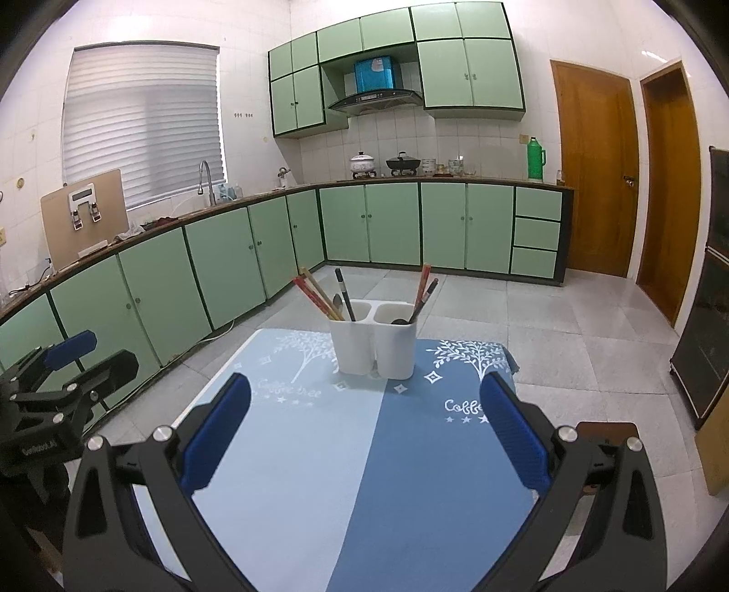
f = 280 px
Input: Find the distance between the spoon bowl seen at (337,303) and the camera.
[A] 111 mm
[B] 304 mm
[C] 184 mm
[D] 502 mm
Output: [D] 502 mm
Input: Quick one: depth of the dark spoon seen at (401,321)?
[A] 214 mm
[B] 908 mm
[C] 104 mm
[D] 441 mm
Output: [D] 441 mm
Input: Distance of the spot at (307,128) from the lens?
[A] 732 mm
[B] 1299 mm
[C] 412 mm
[D] 2306 mm
Output: [D] 2306 mm
Input: Tell me the distance from the viewpoint to the spot at (310,364).
[A] 1505 mm
[B] 556 mm
[C] 2477 mm
[D] 914 mm
Output: [B] 556 mm
Input: Tell me if the spot at (453,430) is nearer to the camera than 500 mm.
[A] Yes
[B] No
Output: [A] Yes
Input: What is the direct line distance between the spoon bowl seen at (337,303) and the dark spoon seen at (401,321)?
[A] 507 mm
[B] 126 mm
[C] 253 mm
Output: [B] 126 mm
